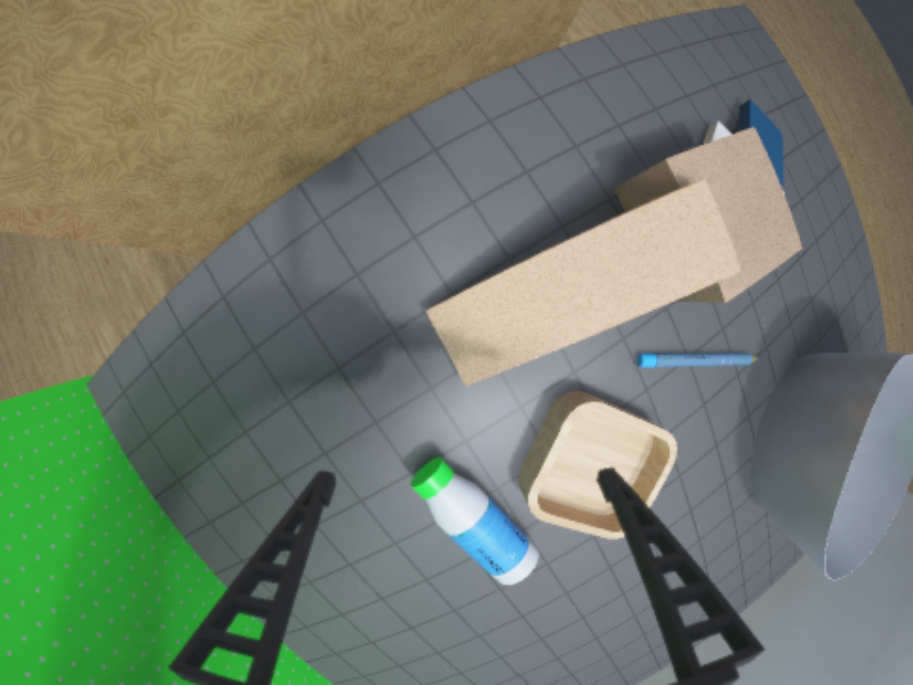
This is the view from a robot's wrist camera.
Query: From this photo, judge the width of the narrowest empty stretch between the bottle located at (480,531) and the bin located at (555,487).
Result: 0.019 m
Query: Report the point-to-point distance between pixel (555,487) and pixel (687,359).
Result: 0.152 m
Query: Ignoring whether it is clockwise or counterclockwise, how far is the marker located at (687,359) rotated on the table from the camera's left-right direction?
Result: 1°
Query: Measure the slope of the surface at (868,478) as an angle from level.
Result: 82°
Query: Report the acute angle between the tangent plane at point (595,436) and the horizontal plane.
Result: 0°
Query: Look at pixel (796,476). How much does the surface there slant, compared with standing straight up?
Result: 8°
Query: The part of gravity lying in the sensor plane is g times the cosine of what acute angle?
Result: 83°
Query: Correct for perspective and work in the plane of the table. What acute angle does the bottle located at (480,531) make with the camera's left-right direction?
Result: 50°
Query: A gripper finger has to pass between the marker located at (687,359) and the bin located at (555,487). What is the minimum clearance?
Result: 0.036 m
